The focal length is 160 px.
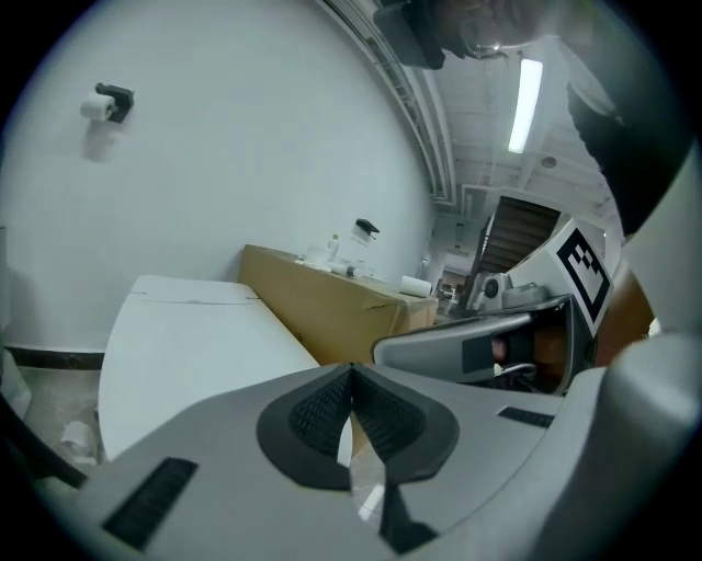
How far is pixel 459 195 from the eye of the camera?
9.366ft

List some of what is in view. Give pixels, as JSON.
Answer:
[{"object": "flat white slab", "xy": [188, 340]}]

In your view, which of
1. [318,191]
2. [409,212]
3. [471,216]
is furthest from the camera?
[471,216]

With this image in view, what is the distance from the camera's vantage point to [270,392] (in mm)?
65

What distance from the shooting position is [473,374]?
74 millimetres

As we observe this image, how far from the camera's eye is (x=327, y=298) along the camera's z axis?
38.4 centimetres

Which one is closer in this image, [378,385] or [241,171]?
[378,385]

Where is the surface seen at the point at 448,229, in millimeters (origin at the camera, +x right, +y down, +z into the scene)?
(2673, -1346, 3940)

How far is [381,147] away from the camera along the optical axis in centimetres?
135.2

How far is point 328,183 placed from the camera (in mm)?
1036

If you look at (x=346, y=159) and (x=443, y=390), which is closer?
(x=443, y=390)

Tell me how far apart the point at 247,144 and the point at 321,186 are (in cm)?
52.4

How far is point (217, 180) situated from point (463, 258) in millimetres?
4870

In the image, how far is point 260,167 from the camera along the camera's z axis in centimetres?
67.2

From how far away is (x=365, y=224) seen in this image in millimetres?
1397

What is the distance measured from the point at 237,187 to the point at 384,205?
4.794 feet

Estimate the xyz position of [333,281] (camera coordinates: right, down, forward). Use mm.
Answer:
(-32, 3, 382)

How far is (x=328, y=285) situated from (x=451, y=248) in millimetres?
4544
